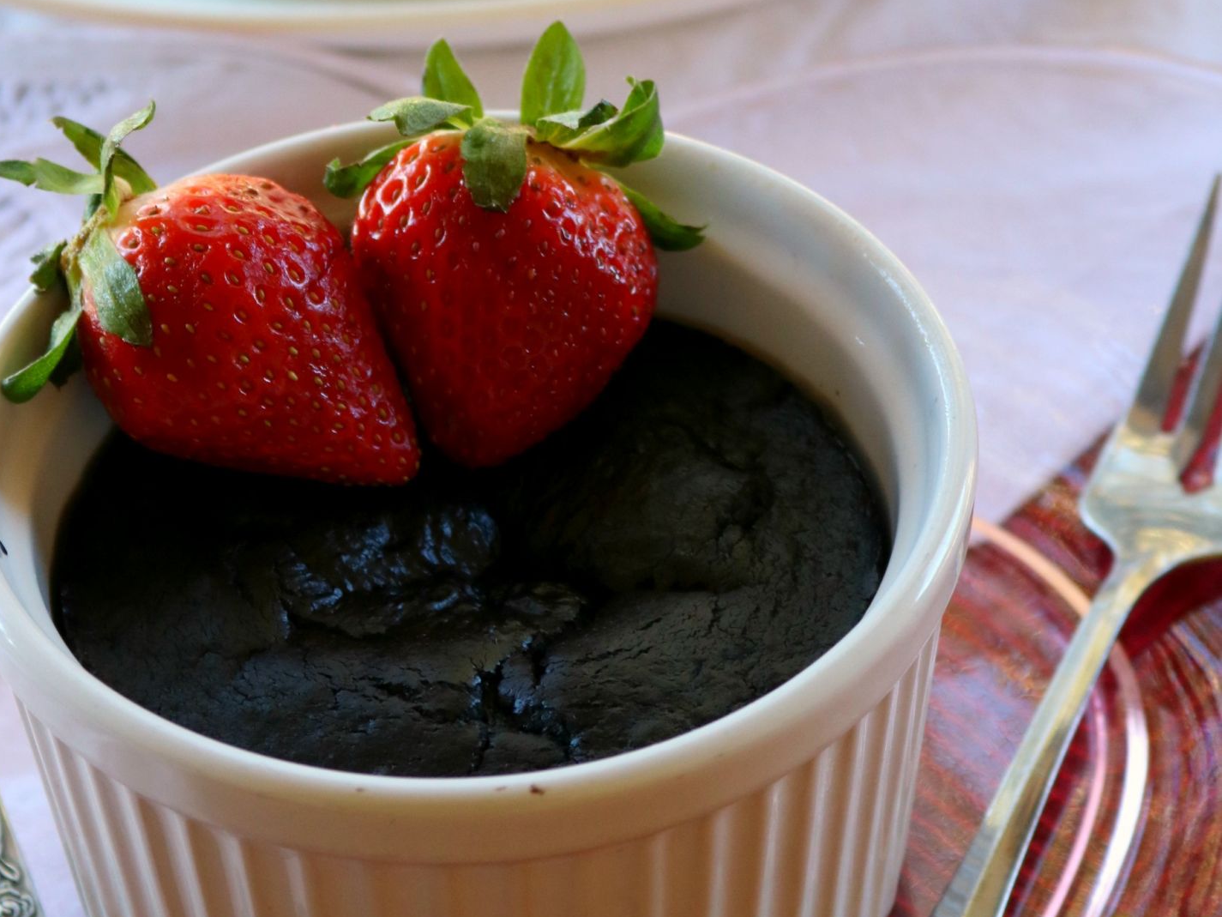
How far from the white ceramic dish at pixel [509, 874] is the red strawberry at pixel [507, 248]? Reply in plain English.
Just about 7.0 cm.
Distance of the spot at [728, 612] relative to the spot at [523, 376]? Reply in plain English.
3.5 cm or so.
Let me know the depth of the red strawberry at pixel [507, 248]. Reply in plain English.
Somewhere near 34.1 cm.
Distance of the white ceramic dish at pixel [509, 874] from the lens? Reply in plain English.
30.9 cm from the camera.
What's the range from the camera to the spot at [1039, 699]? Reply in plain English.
Roughly 37.8 cm.
